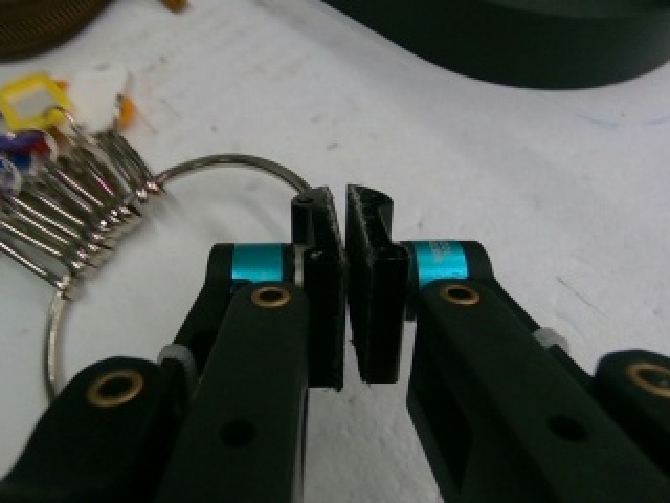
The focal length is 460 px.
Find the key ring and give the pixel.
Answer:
[174, 172]

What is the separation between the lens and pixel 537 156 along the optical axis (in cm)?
16.1

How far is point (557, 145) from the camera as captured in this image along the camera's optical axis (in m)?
0.164

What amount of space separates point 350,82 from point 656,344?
13.1cm

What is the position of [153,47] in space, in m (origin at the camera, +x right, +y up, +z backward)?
(-0.078, 0.087, -0.188)

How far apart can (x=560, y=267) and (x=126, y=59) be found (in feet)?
0.594

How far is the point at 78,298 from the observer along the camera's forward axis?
12.8 cm

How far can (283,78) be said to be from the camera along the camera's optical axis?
179mm

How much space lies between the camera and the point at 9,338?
0.121 meters

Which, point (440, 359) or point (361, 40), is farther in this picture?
point (361, 40)

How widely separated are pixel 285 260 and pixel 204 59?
0.136 metres

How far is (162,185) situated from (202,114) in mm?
37

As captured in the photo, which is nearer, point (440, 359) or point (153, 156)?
point (440, 359)

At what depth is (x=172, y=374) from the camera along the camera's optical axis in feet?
0.199

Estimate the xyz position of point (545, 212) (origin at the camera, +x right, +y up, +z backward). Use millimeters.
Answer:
(66, 12, -149)

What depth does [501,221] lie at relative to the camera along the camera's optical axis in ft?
0.481

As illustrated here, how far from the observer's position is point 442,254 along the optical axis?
0.084 m
